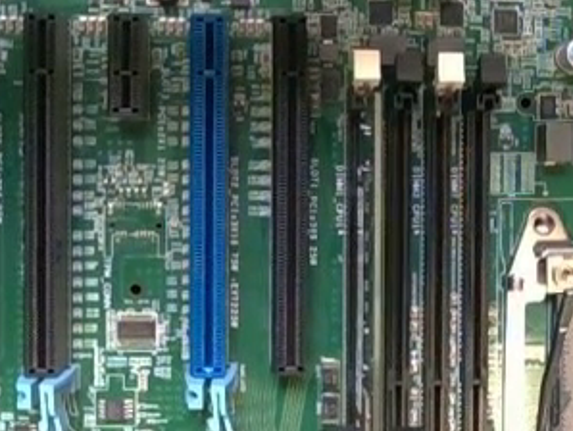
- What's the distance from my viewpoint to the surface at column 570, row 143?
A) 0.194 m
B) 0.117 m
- A
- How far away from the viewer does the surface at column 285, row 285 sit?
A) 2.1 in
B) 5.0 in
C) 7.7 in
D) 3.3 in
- C
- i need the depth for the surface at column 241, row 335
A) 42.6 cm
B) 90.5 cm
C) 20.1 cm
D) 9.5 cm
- C
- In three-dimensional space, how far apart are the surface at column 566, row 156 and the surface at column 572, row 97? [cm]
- 1.7 cm
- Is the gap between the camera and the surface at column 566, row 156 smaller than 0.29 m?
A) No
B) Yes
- B
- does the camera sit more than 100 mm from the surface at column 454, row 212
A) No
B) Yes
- B
